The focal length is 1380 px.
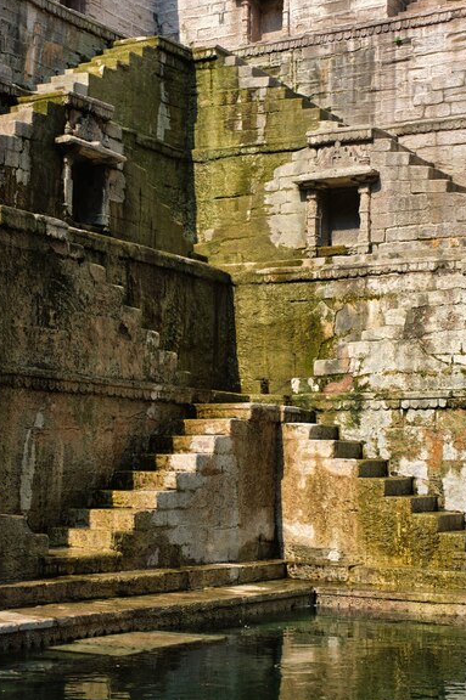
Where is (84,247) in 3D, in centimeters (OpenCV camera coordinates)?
(-148, -102, 1372)

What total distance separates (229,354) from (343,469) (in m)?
2.98

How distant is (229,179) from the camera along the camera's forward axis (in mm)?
18290

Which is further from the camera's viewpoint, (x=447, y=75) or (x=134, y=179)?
(x=447, y=75)

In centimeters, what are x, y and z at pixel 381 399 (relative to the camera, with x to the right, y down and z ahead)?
(161, 53, 1488)

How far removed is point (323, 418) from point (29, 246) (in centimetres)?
425

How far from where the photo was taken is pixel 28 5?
19640mm

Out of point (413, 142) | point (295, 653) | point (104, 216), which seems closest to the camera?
point (295, 653)

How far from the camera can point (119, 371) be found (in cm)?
1339

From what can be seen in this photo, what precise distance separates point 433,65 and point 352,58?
1.30 meters

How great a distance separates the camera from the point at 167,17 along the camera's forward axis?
25934 millimetres

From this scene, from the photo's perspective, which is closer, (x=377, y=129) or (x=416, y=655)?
(x=416, y=655)

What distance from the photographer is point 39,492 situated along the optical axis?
1243 centimetres

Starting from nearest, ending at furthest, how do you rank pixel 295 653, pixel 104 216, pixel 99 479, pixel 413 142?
pixel 295 653 < pixel 99 479 < pixel 104 216 < pixel 413 142

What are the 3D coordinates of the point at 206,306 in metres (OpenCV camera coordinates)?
(-0.31, -0.50, 16.08)

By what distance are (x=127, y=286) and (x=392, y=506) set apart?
366cm

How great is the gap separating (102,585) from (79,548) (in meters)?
0.92

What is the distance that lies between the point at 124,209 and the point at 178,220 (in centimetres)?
231

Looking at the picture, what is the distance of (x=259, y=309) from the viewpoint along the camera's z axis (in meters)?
16.3

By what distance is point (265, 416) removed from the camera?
14.2m

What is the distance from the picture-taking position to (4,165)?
47.7 ft

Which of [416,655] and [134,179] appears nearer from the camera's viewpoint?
[416,655]

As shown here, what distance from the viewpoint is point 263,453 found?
14.2 meters
